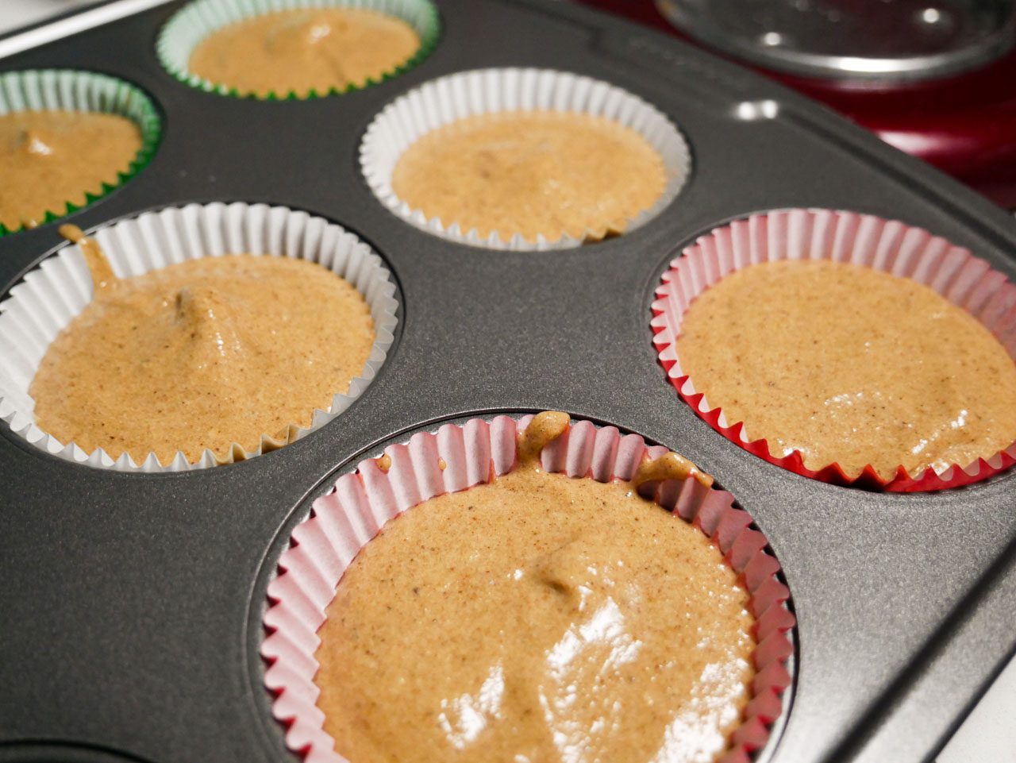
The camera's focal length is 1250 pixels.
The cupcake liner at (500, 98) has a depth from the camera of 0.279 metres.
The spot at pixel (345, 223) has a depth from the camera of 0.233 metres.
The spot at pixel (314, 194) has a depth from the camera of 0.239 metres.
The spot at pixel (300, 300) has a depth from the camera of 0.231 metres.
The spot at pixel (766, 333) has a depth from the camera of 0.227 metres.
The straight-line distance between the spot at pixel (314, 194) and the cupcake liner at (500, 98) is 0.060 metres.
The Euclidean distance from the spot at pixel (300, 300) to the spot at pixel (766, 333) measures 0.085 metres.
